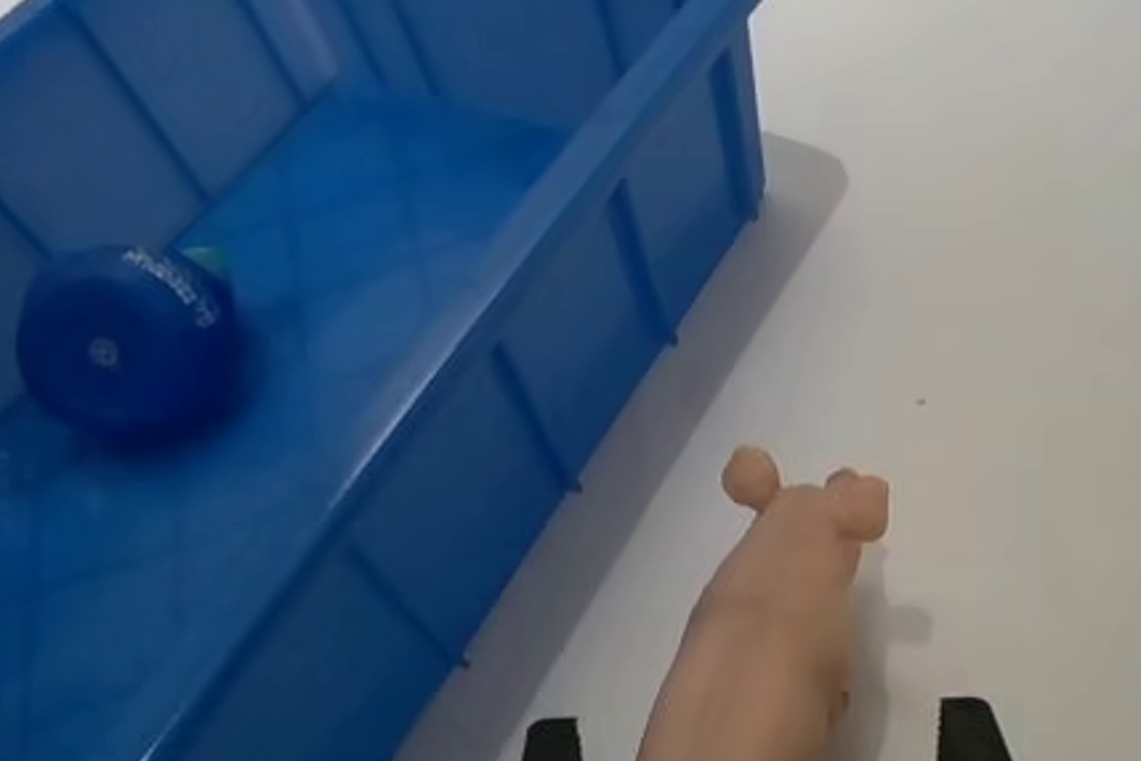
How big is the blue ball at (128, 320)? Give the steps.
Real span ~ 5.0 cm
Opposite edges: (128, 248), (128, 445)
Span in the image = 445 - 248 = 197 px
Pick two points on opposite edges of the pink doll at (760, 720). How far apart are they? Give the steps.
Real span ~ 2.8 cm
Opposite edges: (659, 692), (830, 740)
Span in the image = sqrt((830 - 659)**2 + (740 - 692)**2) = 178 px
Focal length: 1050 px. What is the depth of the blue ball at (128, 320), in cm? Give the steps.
Depth = focal length * real span / span in the image = 1050 * 5.0 / 197 = 26.6 cm
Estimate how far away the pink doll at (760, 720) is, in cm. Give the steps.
Depth = focal length * real span / span in the image = 1050 * 2.8 / 178 = 16.5 cm
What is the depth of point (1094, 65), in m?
0.30
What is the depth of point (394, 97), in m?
0.33
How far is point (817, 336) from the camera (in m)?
0.26
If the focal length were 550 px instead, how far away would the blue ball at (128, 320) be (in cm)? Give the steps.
Depth = focal length * real span / span in the image = 550 * 5.0 / 197 = 14.0 cm
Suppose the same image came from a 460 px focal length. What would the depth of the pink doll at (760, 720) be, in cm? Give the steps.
Depth = focal length * real span / span in the image = 460 * 2.8 / 178 = 7.2 cm
